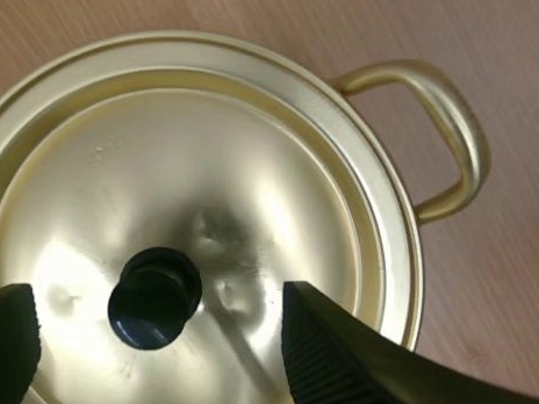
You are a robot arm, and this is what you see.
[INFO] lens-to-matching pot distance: 127 millimetres
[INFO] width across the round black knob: 23 millimetres
